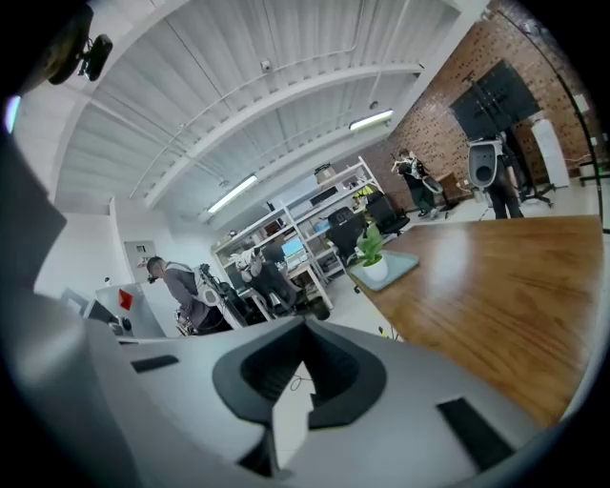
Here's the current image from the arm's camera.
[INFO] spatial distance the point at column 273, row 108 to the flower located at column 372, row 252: 207 cm
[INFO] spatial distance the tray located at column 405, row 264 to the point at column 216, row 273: 347 cm
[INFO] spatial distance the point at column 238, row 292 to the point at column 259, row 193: 240 cm
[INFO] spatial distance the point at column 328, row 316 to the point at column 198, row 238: 316 cm
